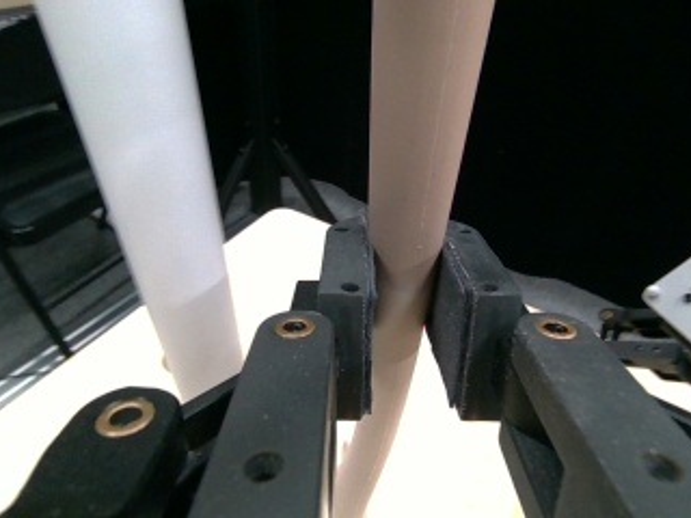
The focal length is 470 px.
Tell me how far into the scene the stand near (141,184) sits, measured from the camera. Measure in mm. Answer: 82 millimeters
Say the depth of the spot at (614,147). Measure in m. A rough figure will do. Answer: 1.06 meters
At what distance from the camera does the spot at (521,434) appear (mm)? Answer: 74 millimeters
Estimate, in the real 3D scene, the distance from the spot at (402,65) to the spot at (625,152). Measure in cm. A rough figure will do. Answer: 119 centimeters
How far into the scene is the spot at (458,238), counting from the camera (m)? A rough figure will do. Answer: 0.10 meters
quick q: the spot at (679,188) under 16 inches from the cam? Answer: no
